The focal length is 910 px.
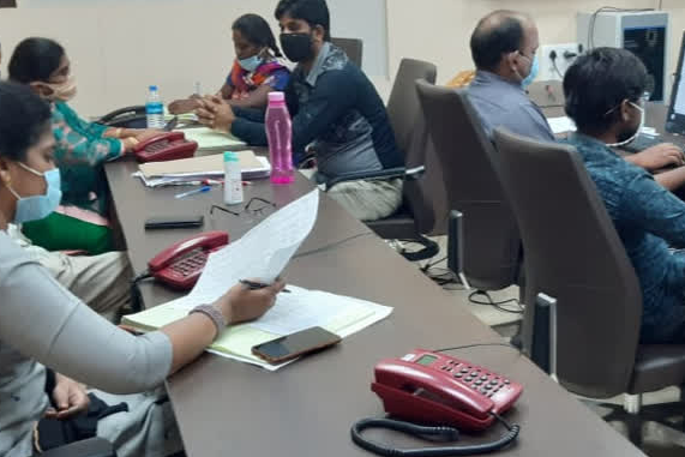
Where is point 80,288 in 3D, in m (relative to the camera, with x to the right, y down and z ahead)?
(-0.77, 0.18, 2.66)

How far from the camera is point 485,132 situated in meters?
2.81

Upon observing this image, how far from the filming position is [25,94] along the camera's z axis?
61.7 inches

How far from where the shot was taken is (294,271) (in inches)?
77.8

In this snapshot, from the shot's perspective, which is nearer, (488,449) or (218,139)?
(488,449)

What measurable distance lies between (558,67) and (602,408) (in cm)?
325

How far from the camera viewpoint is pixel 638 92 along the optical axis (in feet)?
7.42

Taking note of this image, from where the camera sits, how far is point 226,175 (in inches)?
102

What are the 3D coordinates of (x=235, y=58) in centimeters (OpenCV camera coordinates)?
(-57, -90, 485)

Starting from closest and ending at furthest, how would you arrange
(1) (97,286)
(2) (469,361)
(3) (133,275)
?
(2) (469,361)
(3) (133,275)
(1) (97,286)

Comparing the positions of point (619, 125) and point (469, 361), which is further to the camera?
point (619, 125)

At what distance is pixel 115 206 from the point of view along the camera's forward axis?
8.81 feet

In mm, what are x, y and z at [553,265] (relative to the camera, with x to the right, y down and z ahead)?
(505, 89, 2215)

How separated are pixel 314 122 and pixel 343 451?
223 centimetres

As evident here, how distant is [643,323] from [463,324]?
0.76 metres

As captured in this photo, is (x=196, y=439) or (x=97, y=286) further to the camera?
(x=97, y=286)

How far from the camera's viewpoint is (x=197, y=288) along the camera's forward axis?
1.82m

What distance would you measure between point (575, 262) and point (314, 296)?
2.29ft

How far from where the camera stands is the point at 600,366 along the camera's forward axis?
2.17m

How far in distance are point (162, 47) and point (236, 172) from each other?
8.27 feet

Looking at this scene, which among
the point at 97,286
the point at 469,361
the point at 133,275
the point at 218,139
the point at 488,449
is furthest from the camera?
the point at 218,139

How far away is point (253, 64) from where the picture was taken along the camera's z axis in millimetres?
4245

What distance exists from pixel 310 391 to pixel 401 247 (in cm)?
267
